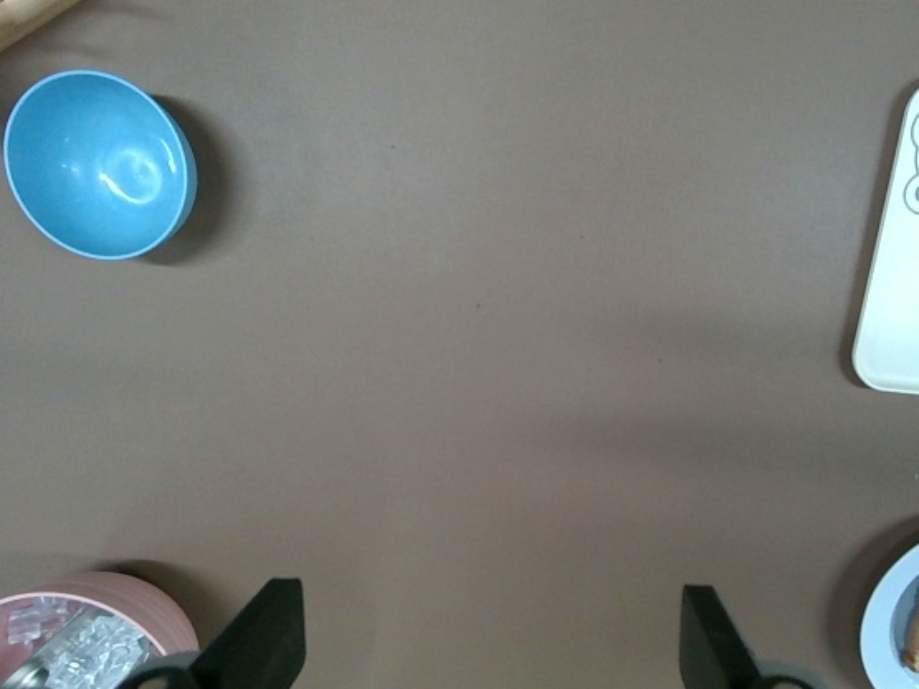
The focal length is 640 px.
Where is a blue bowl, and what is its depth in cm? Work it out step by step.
Location: (101, 164)
Edge pixels: (37, 225), (157, 104)
Size in the image = √((157 − 37)² + (225 − 104)²) = 170 px
Real size ≈ 13.4 cm
Depth = focal length × real size / size in the image = 640 × 13.4 / 170 = 50.4 cm
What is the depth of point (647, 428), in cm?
58.2
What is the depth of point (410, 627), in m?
0.621
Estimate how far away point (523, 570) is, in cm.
61.0
